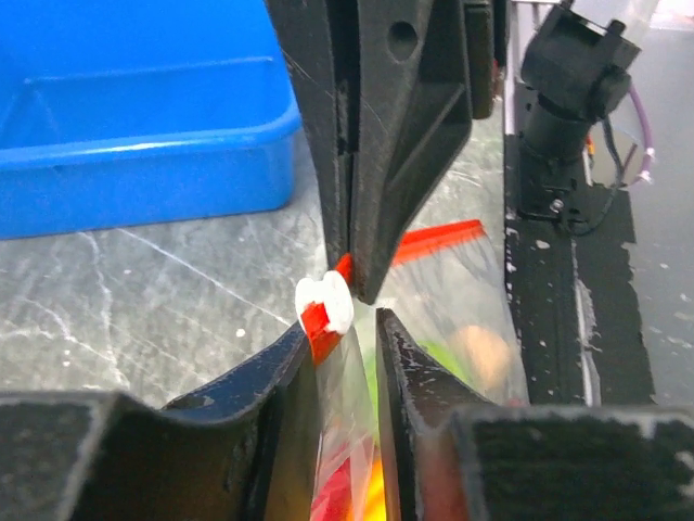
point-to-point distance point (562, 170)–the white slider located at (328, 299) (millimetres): 421
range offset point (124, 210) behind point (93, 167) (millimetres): 65
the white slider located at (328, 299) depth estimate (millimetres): 130
